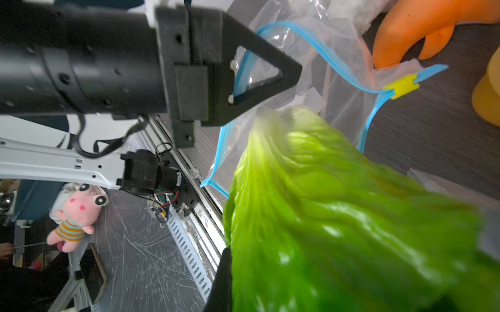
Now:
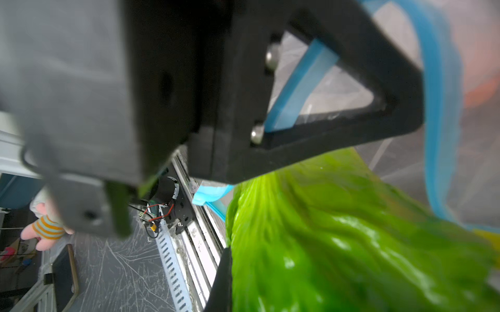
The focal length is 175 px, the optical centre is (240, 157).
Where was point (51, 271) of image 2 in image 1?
[79, 268]
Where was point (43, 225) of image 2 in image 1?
[64, 229]
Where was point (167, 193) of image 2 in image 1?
[171, 181]
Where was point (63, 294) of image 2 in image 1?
[93, 286]
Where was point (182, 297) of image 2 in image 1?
[197, 268]
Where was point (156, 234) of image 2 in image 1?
[167, 219]
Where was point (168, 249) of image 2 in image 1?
[179, 231]
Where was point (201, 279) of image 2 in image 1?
[212, 250]
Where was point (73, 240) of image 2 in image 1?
[94, 239]
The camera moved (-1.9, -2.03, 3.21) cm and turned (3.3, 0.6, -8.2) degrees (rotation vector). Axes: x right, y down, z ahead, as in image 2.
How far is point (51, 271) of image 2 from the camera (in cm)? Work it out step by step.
In image 1: (79, 268)
Lens distortion: small, but non-square pixels can throw off triangulation
Estimated depth: about 52.4 cm
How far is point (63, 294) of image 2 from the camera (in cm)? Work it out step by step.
In image 1: (93, 286)
Lens distortion: small, but non-square pixels can throw off triangulation
Estimated depth: about 46.7 cm
